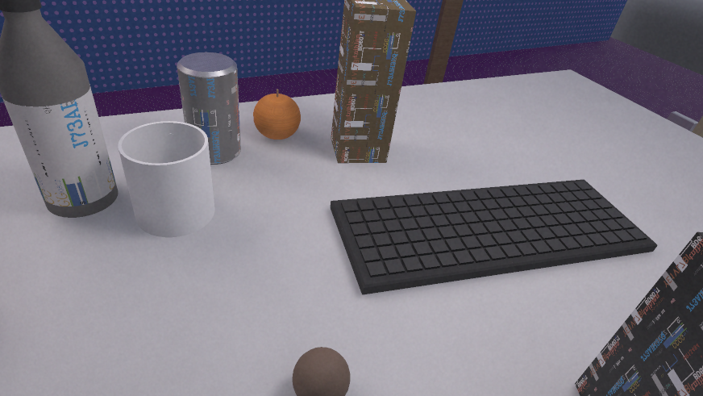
Q1. What distance is the can at x=212, y=102 from the camera at (cm)? Tell me briefly.
A1. Roughly 50.1 centimeters.

Q2. Is the mug at x=171, y=185 less than 90 centimeters away from where the picture was taken?
A2. Yes

Q3. checking depth order, the ball at x=321, y=376 or the bottle at x=52, y=111 nearer the camera? Answer in a sentence.
A3. I'd say the ball.

Q4. What's the camera depth reading for pixel x=107, y=181 (cm)? Answer in a sentence.
A4. It's 46.3 centimeters away.

Q5. Check whether the distance from the camera to pixel x=480, y=204 is below 30 centimeters.
A5. No

Q6. I need to know if pixel x=492, y=162 is closer than 50 centimeters to the camera.
A6. No

Q7. Could you estimate how much farther pixel x=342, y=37 is from the camera than pixel x=689, y=389 (cm)? Tell me briefly.
A7. 28.1 centimeters, approximately.

